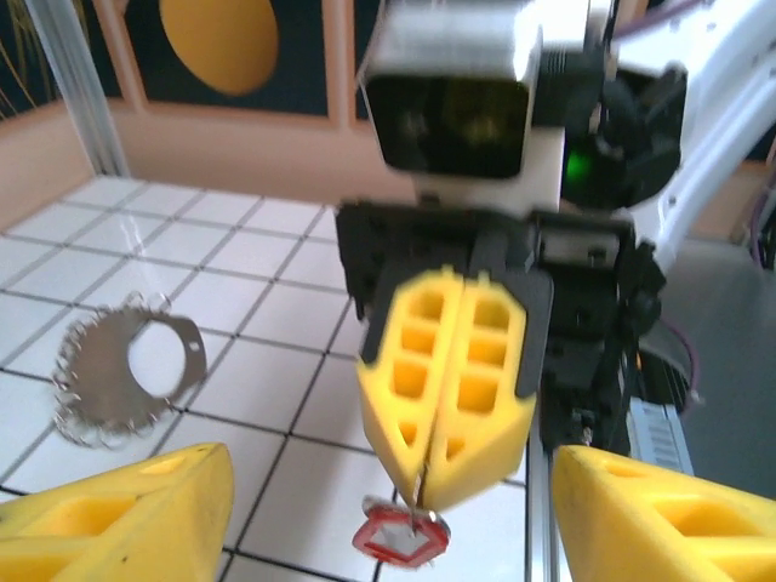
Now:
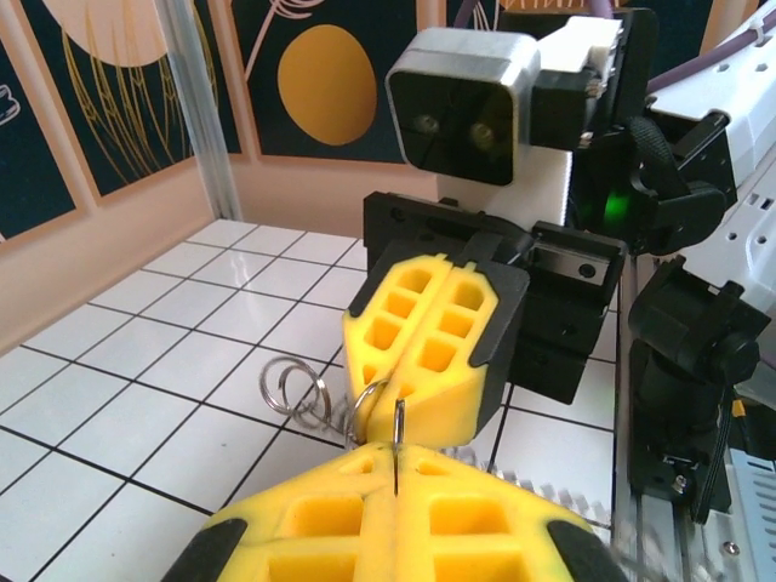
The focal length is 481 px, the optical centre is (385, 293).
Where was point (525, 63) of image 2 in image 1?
moved
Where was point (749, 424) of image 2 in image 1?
[643, 373]
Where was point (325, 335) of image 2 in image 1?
[232, 305]
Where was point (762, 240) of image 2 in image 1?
[672, 201]
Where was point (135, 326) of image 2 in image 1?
[1, 304]
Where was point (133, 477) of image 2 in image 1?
[8, 483]
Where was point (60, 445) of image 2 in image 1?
out of view
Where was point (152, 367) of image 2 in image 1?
[24, 352]
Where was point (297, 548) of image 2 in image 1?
on the gripper
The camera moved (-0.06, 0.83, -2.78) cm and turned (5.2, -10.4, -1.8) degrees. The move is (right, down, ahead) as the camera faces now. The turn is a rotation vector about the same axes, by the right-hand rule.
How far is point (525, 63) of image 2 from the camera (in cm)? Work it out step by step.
In image 1: it moved, so can't triangulate
Estimated depth ≈ 13.1 cm
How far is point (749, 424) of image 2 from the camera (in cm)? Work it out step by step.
In image 1: (643, 373)
Lens distortion: small
Corrected for the turn = (643, 373) rotated by (-5.2, 10.4, 1.8) degrees = (773, 443)
Parallax in x = 773 − 749 = 24 px
Pixels from centre = 773 − 385 = 388 px
Depth = (focal length × move right − pixels from centre × move ahead) / parallax = (481 × (-0.06) − 388 × (-2.78)) / 24 = (-28.86 − (-1078.64)) / 24 = 1049.78 / 24 = 43.7 cm
